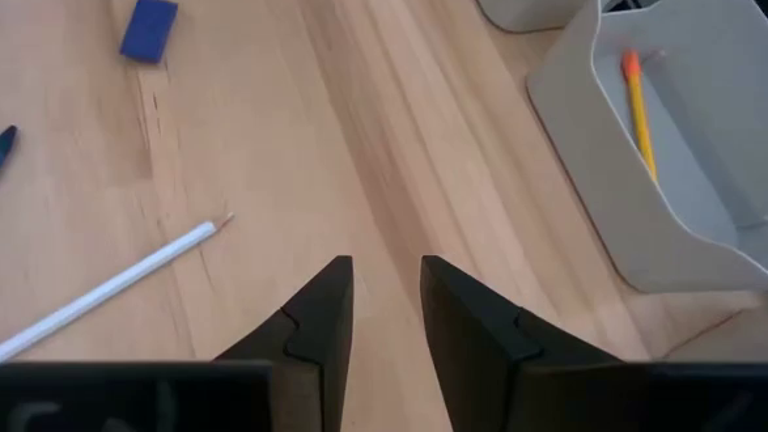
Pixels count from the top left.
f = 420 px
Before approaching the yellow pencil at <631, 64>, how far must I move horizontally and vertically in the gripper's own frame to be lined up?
21.3 cm right, then 3.9 cm up
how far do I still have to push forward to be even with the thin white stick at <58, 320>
6.2 cm
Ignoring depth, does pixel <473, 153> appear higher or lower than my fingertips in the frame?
higher
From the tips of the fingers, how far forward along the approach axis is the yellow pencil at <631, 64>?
25.8 cm
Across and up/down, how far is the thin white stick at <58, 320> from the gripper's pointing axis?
14.3 cm left, then 6.1 cm down
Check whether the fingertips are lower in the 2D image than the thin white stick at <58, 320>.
no
